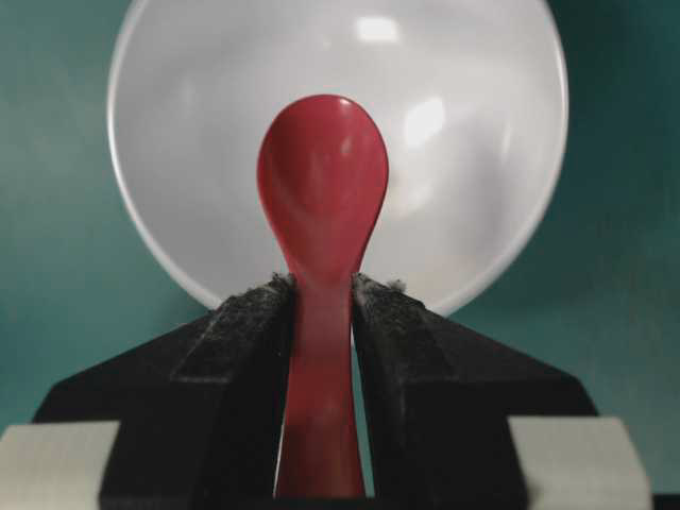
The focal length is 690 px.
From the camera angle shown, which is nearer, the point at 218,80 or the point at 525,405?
the point at 525,405

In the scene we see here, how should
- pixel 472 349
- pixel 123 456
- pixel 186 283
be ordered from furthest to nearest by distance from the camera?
pixel 186 283 → pixel 472 349 → pixel 123 456

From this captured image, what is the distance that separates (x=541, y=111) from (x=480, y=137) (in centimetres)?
3.5

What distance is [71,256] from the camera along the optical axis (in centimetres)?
32.3

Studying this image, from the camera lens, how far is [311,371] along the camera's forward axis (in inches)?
5.30

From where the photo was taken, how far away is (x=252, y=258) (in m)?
0.267

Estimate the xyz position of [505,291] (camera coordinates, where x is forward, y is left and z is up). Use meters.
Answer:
(0.287, -0.070, -0.011)

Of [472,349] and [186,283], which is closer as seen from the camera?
[472,349]

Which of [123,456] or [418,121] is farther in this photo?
[418,121]

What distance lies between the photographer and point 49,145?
12.60 inches

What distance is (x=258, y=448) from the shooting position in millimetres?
109

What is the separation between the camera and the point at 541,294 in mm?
285

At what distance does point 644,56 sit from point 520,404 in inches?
9.26

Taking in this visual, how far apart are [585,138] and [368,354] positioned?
0.197 m

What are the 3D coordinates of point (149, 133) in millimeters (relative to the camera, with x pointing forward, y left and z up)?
(249, 67, 47)

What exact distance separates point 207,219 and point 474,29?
120mm

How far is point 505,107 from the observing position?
24.4 cm

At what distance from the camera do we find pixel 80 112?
31.6cm

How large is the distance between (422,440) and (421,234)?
0.189 metres

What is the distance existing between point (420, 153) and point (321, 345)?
15.1 cm

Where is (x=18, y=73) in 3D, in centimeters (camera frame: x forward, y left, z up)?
(31.9, 14.7, 8.9)

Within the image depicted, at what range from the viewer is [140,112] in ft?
0.805

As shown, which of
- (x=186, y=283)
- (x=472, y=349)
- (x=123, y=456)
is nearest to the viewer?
(x=123, y=456)
